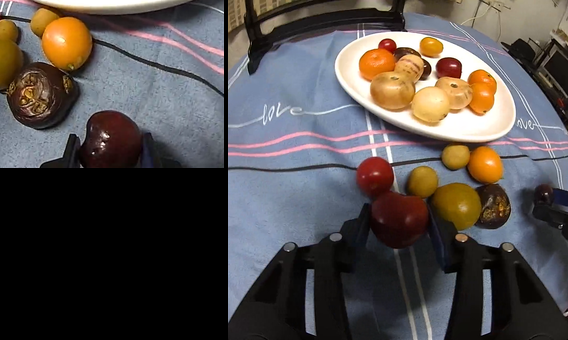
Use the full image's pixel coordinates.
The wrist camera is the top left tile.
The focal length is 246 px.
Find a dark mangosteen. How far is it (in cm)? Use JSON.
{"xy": [41, 96], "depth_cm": 15.0}
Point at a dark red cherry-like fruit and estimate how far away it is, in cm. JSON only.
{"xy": [111, 144], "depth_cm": 10.7}
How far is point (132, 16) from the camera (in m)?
0.189
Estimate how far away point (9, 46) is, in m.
0.169
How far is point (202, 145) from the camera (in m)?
0.134
